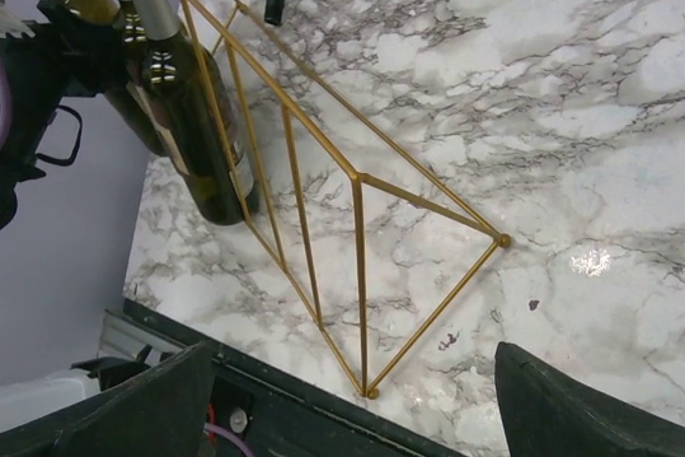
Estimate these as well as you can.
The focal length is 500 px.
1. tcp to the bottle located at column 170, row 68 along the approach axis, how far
0.355m
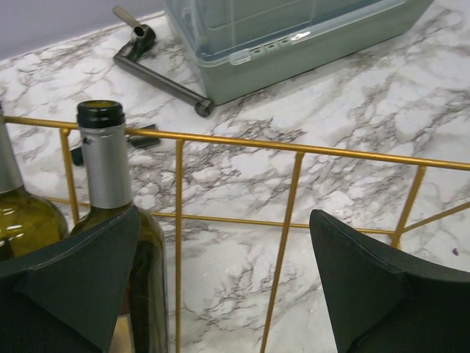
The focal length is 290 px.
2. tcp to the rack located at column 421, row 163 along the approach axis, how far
0.054m
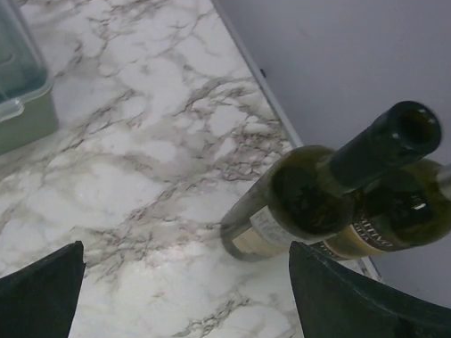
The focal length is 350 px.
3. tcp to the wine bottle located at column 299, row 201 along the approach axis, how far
0.082m
